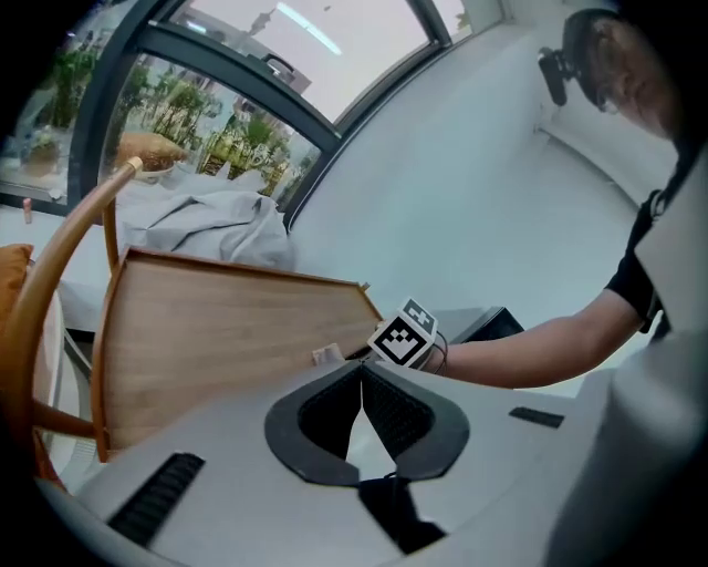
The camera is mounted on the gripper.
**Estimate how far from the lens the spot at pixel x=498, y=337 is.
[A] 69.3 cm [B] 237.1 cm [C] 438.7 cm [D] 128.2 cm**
[A] 69.3 cm

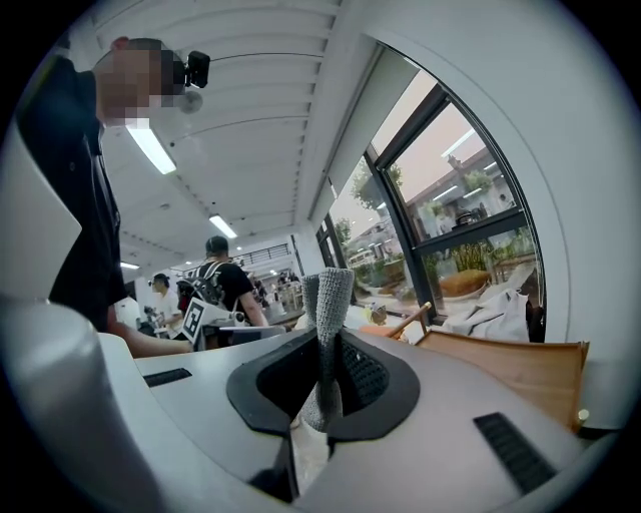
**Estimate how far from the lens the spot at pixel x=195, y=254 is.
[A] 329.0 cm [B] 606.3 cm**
[A] 329.0 cm

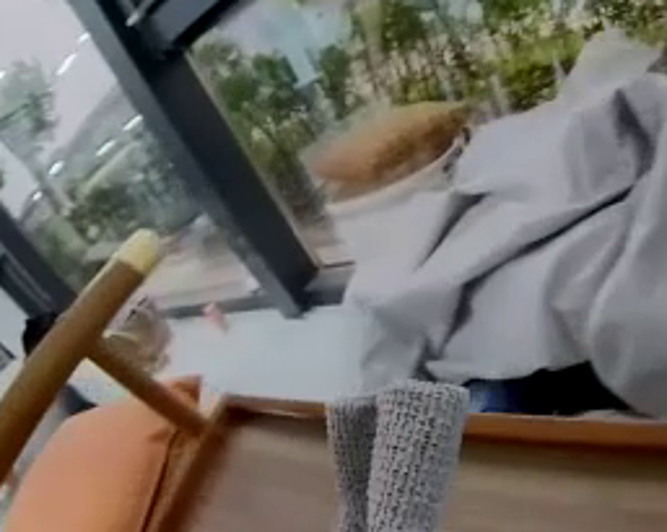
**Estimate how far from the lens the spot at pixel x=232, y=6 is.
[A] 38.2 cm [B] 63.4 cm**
[B] 63.4 cm

